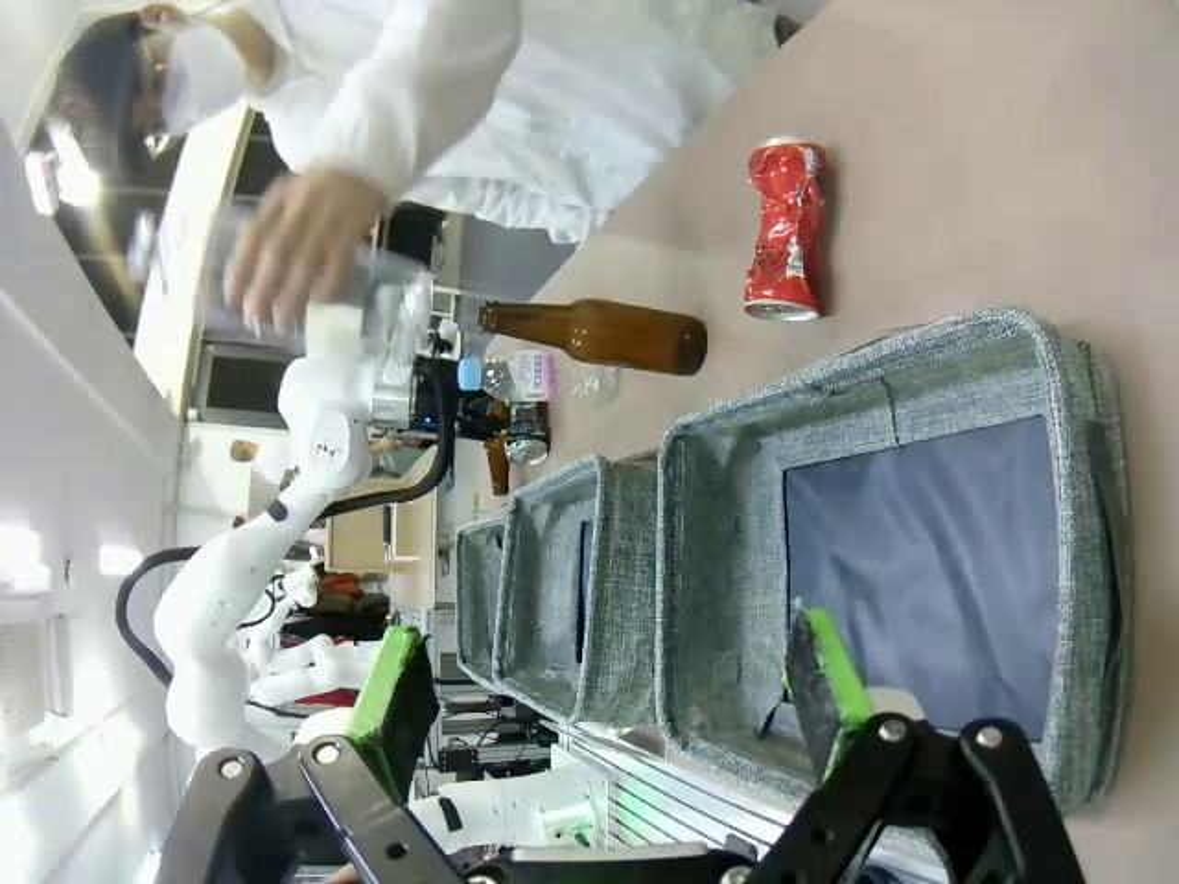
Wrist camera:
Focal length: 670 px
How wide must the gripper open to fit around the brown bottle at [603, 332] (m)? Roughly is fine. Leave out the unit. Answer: 0.05
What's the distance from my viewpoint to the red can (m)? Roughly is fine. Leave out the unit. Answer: 0.41
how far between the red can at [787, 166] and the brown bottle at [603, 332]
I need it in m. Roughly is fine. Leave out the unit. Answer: 0.19
